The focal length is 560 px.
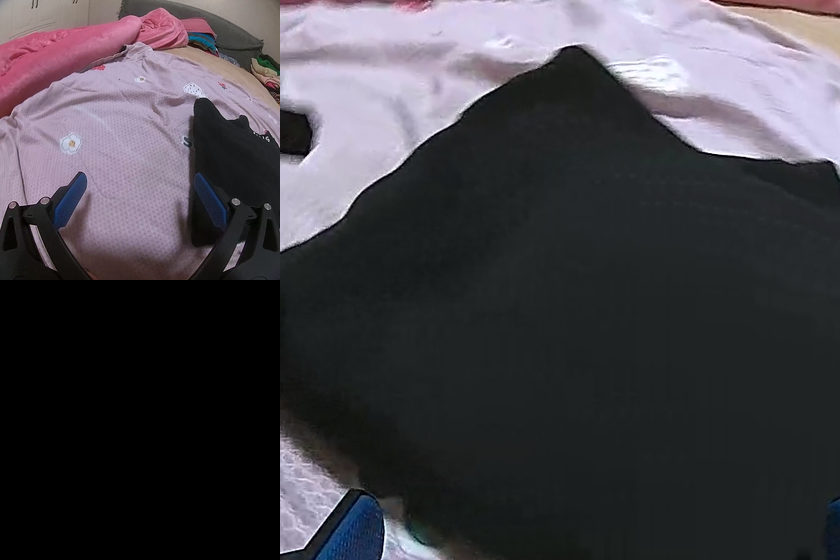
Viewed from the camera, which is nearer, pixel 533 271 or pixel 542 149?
pixel 533 271

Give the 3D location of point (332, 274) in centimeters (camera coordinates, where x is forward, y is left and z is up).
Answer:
(16.9, 7.3, 0.3)

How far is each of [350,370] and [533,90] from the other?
6.47 inches

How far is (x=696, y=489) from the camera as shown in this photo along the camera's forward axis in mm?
130

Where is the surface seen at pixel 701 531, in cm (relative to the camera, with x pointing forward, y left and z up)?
(12.3, -3.4, -6.1)

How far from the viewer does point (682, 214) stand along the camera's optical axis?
0.676ft

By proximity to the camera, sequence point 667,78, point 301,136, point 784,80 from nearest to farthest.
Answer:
point 301,136, point 667,78, point 784,80

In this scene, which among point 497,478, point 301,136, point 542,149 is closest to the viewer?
point 497,478

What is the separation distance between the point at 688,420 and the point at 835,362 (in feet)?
0.184

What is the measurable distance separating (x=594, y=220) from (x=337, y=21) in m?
0.357

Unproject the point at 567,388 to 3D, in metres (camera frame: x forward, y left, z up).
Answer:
(0.148, -0.002, -0.029)

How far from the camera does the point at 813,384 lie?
0.154 m

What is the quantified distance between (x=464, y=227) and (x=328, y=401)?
0.078 m

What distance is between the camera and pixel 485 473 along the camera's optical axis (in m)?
0.132

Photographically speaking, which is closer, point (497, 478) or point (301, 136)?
point (497, 478)

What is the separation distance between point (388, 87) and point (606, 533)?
28.2cm

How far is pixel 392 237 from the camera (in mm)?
184

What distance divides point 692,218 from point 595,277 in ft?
0.167

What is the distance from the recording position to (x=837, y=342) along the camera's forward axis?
0.165 meters

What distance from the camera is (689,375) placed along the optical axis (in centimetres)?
15.4

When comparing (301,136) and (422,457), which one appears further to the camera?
(301,136)

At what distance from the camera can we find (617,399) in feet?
0.481

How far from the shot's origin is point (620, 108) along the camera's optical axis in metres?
0.260
